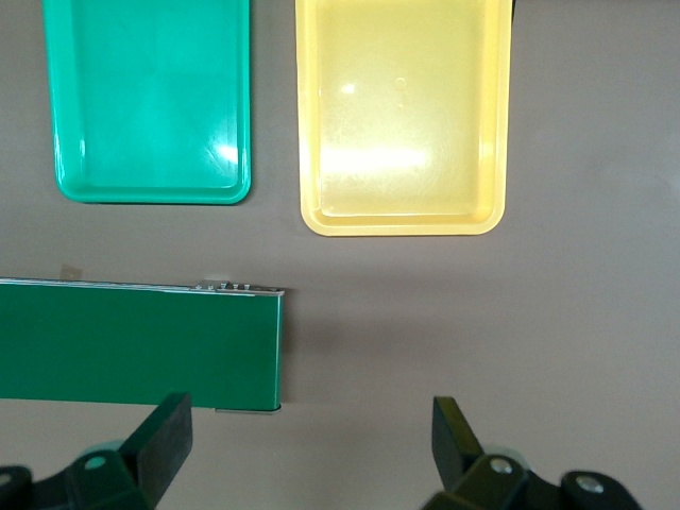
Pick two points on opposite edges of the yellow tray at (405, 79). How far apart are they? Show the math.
True size ≈ 26.3 cm
Opposite edges: (300, 117), (506, 117)
Size in pixels = 506 - 300 = 206 px
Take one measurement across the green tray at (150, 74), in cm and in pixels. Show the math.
True size ≈ 25.3 cm
Opposite edges: (51, 102), (249, 102)
Size in pixels = 249 - 51 = 198 px
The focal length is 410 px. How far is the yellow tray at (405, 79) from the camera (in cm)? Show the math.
Depth = focal length · true size / size in pixels = 410 · 26.3 / 206 = 52.3 cm
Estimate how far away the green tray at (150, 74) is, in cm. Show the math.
Depth = focal length · true size / size in pixels = 410 · 25.3 / 198 = 52.4 cm
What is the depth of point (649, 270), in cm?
56.9
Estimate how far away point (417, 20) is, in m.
0.526
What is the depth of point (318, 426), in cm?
59.5
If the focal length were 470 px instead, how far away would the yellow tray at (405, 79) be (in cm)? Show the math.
Depth = focal length · true size / size in pixels = 470 · 26.3 / 206 = 60.0 cm
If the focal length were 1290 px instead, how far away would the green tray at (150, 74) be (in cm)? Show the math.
Depth = focal length · true size / size in pixels = 1290 · 25.3 / 198 = 164.8 cm
